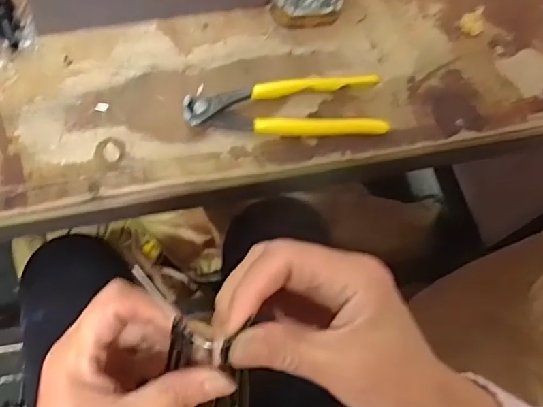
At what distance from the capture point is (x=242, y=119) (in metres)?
0.453

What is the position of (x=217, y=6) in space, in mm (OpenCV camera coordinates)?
(-54, -184, 499)

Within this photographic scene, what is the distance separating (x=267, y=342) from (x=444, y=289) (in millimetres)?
647

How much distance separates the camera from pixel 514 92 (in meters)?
0.494

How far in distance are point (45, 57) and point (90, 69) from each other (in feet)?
0.142

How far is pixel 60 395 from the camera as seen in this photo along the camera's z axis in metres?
0.248

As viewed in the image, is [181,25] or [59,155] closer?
[59,155]

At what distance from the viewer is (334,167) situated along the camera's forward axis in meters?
0.456

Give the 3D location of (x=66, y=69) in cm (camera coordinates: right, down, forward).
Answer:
(-18.4, -12.0, 45.0)

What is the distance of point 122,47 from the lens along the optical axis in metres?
0.464

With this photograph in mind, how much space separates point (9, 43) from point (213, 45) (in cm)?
18.5

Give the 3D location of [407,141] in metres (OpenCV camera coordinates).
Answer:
(0.105, -0.050, 0.459)

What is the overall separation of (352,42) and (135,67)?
0.194m

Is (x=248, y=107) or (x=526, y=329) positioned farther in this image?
(x=526, y=329)

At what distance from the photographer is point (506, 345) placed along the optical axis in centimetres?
65.2

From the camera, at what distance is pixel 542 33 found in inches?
20.49

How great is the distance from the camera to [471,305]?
2.442 feet

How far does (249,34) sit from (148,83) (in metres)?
0.105

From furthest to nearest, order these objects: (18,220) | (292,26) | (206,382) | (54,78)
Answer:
1. (292,26)
2. (54,78)
3. (18,220)
4. (206,382)

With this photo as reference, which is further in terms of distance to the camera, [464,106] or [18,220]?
[464,106]

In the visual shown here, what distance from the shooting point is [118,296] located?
0.819ft

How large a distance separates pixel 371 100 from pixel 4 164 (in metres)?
0.314

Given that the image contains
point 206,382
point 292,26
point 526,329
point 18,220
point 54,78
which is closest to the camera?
point 206,382
